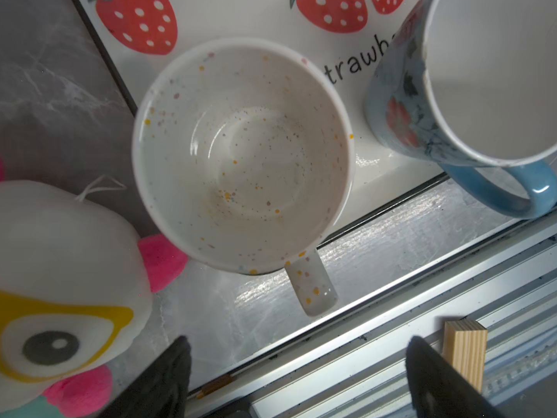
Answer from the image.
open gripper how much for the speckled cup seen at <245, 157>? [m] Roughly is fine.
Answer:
0.09 m
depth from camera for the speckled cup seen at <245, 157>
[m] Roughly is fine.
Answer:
0.19 m
